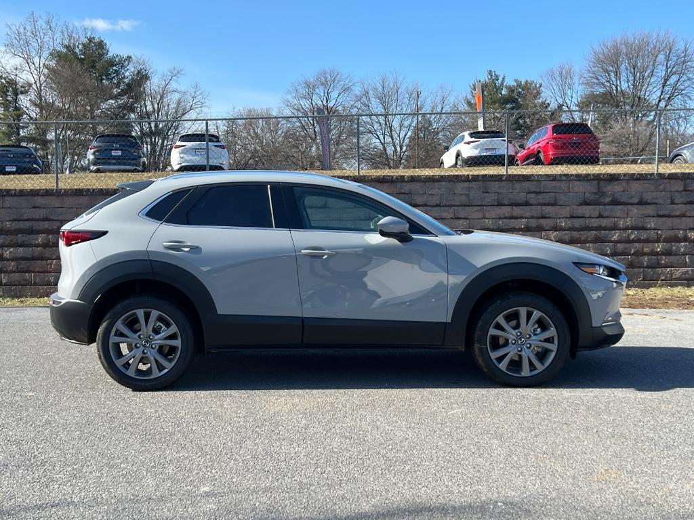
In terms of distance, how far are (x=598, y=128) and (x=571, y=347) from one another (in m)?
10.0

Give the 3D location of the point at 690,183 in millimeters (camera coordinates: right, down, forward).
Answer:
(6211, -1392, 10875)

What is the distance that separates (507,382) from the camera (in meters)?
4.91

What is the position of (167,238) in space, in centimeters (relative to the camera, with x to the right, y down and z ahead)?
(-144, -17, 483)

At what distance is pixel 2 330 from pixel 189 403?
4260mm

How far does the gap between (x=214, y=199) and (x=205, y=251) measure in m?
0.49

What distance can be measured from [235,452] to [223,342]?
1.34m

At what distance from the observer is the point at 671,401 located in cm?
462

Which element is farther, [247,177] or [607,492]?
[247,177]

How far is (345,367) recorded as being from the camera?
5668 millimetres

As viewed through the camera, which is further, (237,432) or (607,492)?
(237,432)

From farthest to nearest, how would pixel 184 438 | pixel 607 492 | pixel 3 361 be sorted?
pixel 3 361
pixel 184 438
pixel 607 492

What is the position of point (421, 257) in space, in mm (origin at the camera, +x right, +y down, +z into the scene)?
(599, -19, 4848)

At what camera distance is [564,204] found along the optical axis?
10969 millimetres

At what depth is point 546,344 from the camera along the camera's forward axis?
16.0ft

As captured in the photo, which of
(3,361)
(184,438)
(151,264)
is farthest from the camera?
(3,361)

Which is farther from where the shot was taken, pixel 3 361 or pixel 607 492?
pixel 3 361

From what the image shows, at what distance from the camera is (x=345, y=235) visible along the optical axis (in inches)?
192

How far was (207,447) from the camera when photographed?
147 inches

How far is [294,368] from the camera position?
5.66 m

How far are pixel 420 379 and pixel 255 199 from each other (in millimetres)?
2105

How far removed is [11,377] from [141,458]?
2.52m

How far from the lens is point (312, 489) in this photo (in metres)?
3.16
